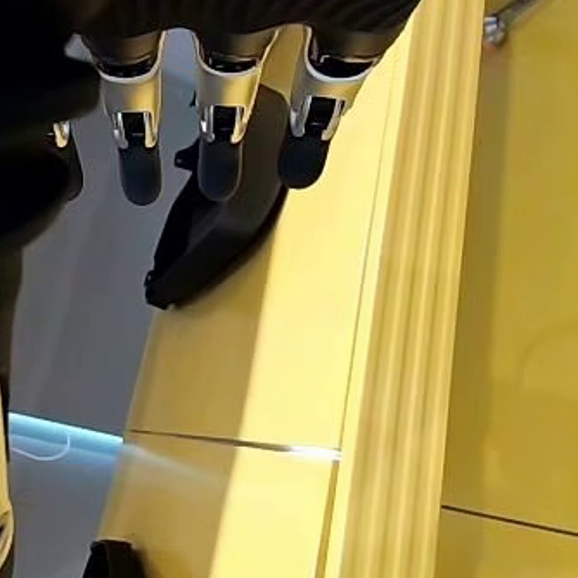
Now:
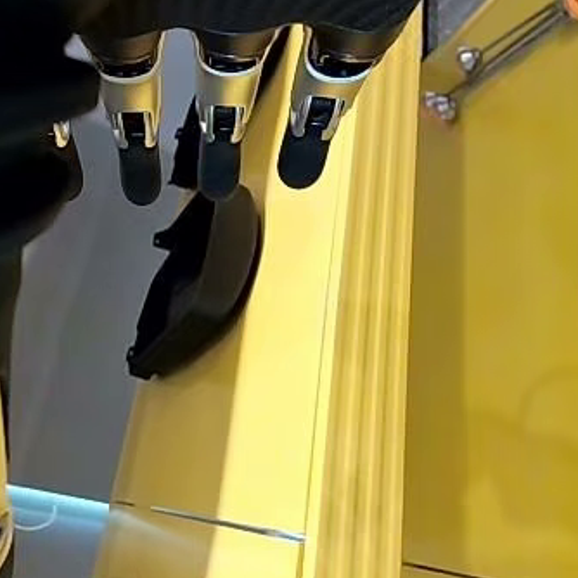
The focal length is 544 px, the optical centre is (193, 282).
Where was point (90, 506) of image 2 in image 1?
[104, 438]
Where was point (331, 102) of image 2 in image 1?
on the gripper
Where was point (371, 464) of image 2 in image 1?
[416, 382]
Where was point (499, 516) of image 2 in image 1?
[522, 458]
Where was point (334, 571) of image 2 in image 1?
[372, 492]
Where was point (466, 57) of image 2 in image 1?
out of view
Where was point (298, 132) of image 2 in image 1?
on the gripper
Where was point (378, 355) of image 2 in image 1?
[429, 266]
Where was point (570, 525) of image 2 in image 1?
out of view
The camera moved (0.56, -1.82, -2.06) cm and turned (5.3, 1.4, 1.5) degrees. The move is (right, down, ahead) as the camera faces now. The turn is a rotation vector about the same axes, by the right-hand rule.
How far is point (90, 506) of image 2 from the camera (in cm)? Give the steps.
In image 1: (104, 438)
Lens distortion: small
With the camera's turn undone = (104, 438) rotated by (-5.3, -1.4, -1.5) degrees = (92, 497)
Shift in y = 497 − 506 = -9 px, too small to triangulate
Estimated depth ≈ 77.5 cm
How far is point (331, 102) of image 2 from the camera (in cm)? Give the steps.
In image 1: it moves with the camera, so can't triangulate
Estimated depth ≈ 13.3 cm
